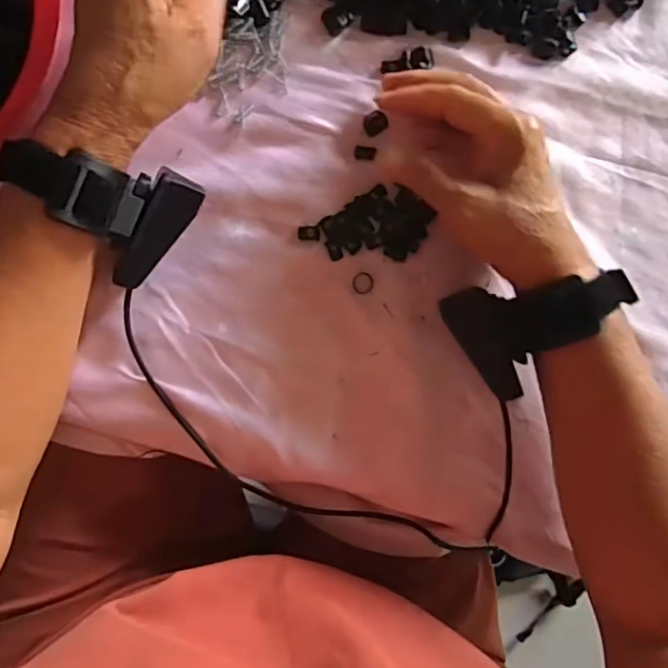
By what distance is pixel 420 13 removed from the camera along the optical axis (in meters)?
0.362

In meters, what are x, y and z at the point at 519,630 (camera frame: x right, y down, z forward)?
(0.283, 0.453, 0.863)

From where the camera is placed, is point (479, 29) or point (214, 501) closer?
point (479, 29)

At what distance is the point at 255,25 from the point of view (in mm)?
354

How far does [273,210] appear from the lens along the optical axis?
0.358 m

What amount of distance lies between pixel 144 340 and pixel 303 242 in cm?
11.6

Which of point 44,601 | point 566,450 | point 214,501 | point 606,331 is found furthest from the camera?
point 214,501

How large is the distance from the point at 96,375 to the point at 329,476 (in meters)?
0.159

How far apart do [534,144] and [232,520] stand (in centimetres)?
34.4

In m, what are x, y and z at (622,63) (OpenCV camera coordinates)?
(0.194, -0.182, 0.380)

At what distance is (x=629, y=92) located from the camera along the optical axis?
38.0 cm

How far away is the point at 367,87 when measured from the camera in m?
0.366

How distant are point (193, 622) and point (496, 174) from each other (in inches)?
11.62

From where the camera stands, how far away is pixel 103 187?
279 mm

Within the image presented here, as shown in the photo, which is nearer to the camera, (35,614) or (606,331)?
(606,331)

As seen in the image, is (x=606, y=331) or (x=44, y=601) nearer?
(x=606, y=331)

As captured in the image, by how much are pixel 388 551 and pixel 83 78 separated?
1.199ft

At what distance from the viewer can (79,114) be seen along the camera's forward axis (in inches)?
10.53

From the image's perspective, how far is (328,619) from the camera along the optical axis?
31.0 centimetres

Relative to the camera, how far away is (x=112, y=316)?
34.6 centimetres

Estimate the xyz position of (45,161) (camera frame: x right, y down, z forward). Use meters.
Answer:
(-0.138, -0.082, 0.270)

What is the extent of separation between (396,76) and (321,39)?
0.057 m

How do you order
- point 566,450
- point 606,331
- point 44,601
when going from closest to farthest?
point 606,331
point 566,450
point 44,601
